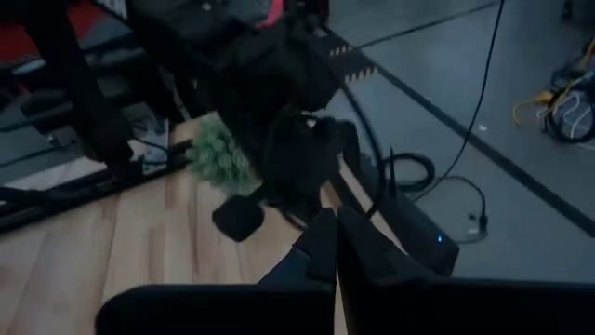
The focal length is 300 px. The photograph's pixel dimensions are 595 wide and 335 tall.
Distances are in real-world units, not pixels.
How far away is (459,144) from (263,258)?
1570 millimetres

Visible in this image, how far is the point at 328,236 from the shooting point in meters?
0.080

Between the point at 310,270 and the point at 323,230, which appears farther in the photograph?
the point at 323,230

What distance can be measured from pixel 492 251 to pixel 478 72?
1.450 m

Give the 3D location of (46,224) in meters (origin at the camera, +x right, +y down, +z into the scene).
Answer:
(-0.491, 0.109, 0.581)

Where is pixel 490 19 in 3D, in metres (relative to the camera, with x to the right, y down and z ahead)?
(1.691, -1.326, 2.662)

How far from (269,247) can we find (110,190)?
37.7 cm

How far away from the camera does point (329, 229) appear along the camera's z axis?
3.34 inches

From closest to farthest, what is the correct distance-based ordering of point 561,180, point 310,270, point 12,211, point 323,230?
point 310,270 → point 323,230 → point 12,211 → point 561,180

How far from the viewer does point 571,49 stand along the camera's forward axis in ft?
6.807

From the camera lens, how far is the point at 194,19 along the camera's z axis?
0.859ft

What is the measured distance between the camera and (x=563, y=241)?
118.3 cm

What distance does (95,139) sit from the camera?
513mm

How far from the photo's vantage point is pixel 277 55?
230 millimetres

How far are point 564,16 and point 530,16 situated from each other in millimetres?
225

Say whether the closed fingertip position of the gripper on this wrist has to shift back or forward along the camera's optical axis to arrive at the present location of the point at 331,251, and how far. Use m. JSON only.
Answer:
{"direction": "back", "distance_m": 0.037}

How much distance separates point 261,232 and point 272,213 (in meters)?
0.038

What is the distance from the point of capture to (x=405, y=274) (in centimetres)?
6.1

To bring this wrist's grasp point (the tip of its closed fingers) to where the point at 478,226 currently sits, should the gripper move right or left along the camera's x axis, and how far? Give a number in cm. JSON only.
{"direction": "right", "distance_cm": 76.0}

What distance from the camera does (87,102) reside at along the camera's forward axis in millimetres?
474

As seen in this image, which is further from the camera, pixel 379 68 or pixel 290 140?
pixel 379 68

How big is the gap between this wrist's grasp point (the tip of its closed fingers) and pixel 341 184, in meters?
0.383

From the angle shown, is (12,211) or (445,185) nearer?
(12,211)

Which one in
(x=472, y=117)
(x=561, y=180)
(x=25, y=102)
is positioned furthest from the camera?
(x=472, y=117)

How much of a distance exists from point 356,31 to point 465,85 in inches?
54.13

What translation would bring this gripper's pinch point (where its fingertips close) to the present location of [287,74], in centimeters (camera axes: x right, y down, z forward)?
(-2.0, -9.0, 12.1)

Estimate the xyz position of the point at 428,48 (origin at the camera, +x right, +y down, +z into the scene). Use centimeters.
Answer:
(106.4, -99.3, 250.1)
